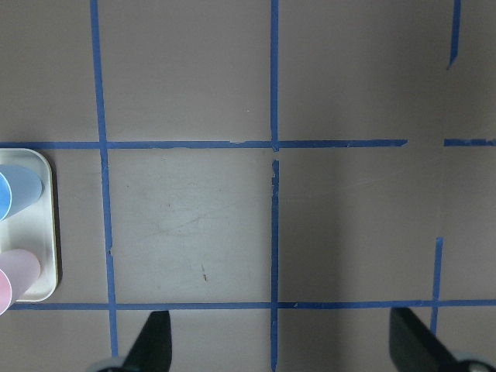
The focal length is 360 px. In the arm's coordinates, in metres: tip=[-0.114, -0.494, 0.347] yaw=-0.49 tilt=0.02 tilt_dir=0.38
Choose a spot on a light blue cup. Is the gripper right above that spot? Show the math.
Light blue cup: pixel (21, 186)
Spot straight below the gripper: (257, 203)
Gap right in the picture ≈ -0.296 m
Gap up in the picture ≈ 0.038 m
Picture right, in the arm's axes = (cos(yaw), sin(yaw)) = (cos(-0.49), sin(-0.49)) = (0.882, -0.471)
Picture up, in the arm's axes = (-sin(yaw), cos(yaw)) = (0.471, 0.882)
Move = gap right × picture right + gap up × picture up = -0.296 × (0.882, -0.471) + 0.038 × (0.471, 0.882) = (-0.243, 0.173) m
Target = tip + move = (-0.114, -0.494) + (-0.243, 0.173) = (-0.357, -0.321) m
Distance to move = √((-0.243)² + 0.173²) = 0.298 m
Lined up (within 0.02 m)? 0.298 ≥ 0.02, so no
